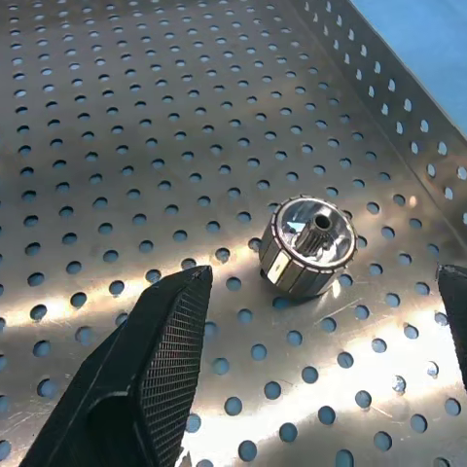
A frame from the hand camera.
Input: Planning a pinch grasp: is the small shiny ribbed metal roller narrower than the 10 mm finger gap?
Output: no
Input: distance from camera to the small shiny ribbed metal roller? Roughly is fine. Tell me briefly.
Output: In camera coordinates, the small shiny ribbed metal roller has a depth of 158 mm.
